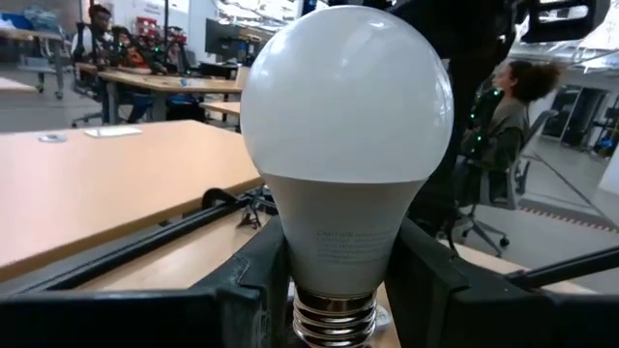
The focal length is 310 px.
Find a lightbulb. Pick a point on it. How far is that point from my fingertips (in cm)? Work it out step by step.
Where the fingertips would meet: pixel (340, 231), depth: about 11.0 cm
Lightbulb: pixel (346, 104), depth: about 6.9 cm
Ahead = object depth - fingertip depth = 6.9 - 11.0 = -4.1 cm
Right of the fingertips: about -0.2 cm
Down from the fingertips: about -3.5 cm
Distance = sqrt(ahead^2 + right^2 + down^2) = sqrt((-4.1)^2 + (-0.2)^2 + (-3.5)^2) = 5.4 cm
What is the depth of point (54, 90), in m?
3.961
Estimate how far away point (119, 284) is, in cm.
41.2
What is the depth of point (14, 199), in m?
0.597
